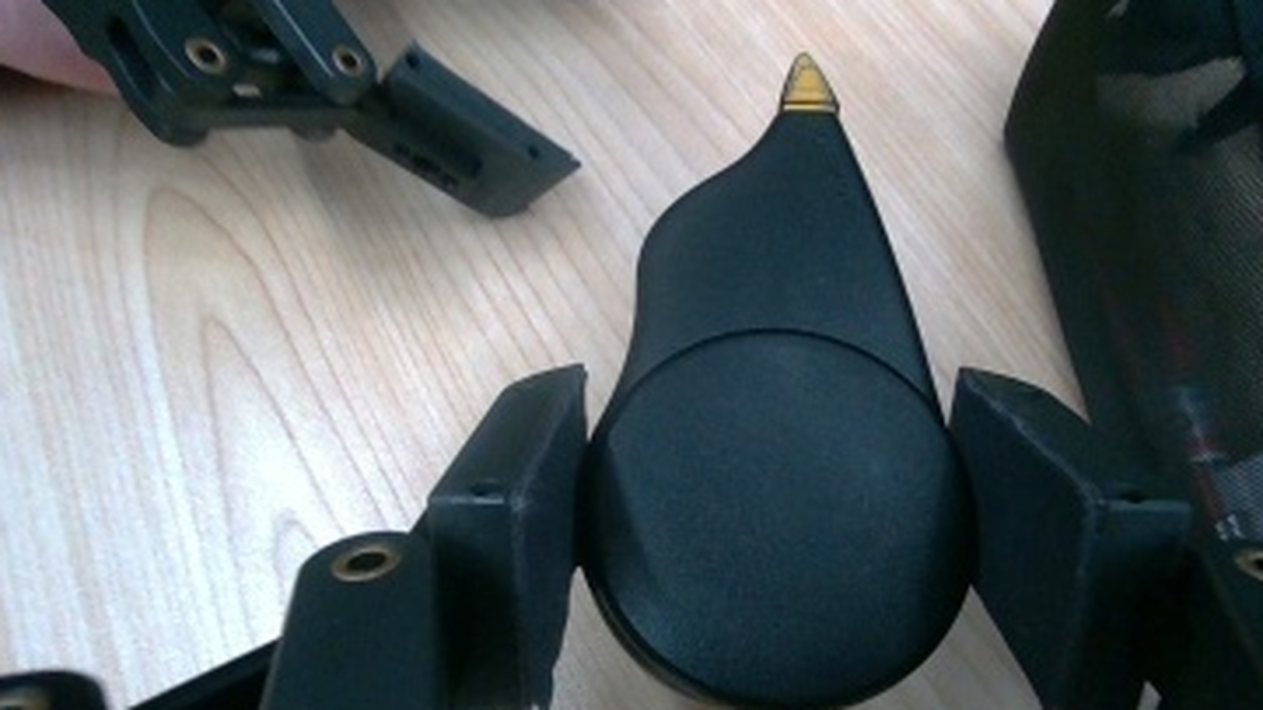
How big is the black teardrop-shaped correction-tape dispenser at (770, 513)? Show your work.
Actual size ≈ 6.0 cm
Edge pixels: (677, 205), (829, 707)
Apparent size = √((829 - 677)² + (707 - 205)²) = 525 px
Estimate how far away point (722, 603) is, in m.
0.076
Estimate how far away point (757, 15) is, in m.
0.202
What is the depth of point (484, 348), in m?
0.157
